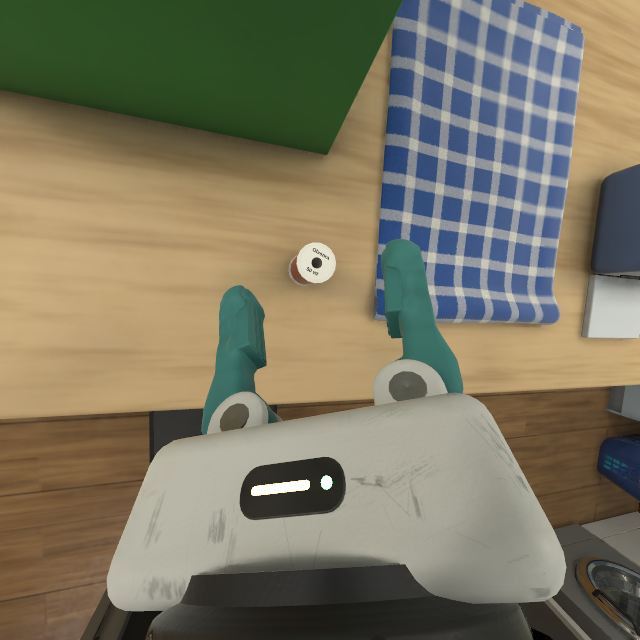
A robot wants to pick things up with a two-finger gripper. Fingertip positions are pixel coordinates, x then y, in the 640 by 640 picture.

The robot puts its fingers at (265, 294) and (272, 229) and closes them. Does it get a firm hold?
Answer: No

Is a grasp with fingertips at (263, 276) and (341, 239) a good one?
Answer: Yes

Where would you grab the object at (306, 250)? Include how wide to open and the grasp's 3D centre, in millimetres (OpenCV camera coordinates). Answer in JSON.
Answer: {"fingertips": [[293, 239], [322, 293]], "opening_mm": 51, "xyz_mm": [-10, -44, 207]}

